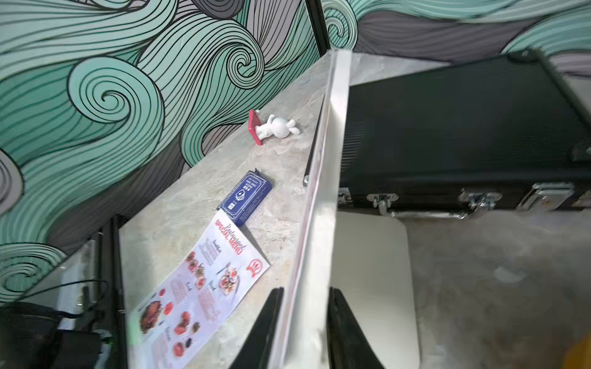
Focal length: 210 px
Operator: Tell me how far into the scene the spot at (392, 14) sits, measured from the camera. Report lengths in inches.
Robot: 18.3 inches or so.
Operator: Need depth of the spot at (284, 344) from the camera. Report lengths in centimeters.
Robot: 6.6 centimeters, roughly.
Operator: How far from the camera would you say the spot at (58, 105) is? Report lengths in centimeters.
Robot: The spot at (58, 105) sits about 38.3 centimeters away.
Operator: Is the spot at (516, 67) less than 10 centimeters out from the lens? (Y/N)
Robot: N
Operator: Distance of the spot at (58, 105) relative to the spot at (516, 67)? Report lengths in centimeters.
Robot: Roughly 74.2 centimeters in a straight line.
